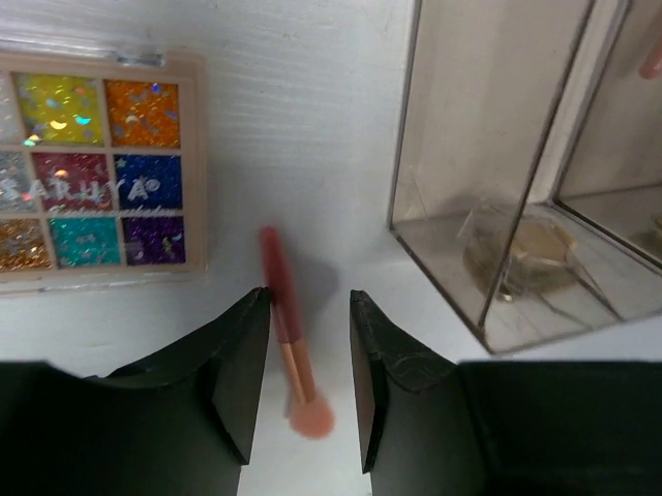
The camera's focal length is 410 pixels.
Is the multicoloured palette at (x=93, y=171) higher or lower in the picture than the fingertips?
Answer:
higher
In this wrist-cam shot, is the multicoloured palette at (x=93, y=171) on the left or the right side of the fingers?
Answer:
left
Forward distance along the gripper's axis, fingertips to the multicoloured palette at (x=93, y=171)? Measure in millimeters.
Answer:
5 millimeters
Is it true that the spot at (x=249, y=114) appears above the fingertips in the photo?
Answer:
yes
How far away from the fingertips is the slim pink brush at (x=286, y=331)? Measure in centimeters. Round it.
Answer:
2 centimeters
